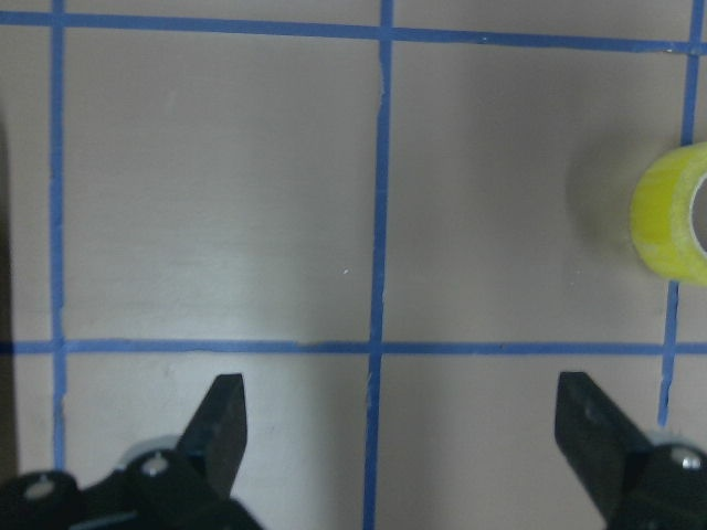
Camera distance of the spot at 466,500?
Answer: Roughly 419 millimeters
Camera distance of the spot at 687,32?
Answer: Roughly 399 millimeters
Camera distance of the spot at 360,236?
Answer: Roughly 397 millimeters
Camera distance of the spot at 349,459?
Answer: Roughly 410 millimeters
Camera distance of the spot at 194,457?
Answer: Roughly 108 millimeters
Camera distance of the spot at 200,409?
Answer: Roughly 124 millimeters
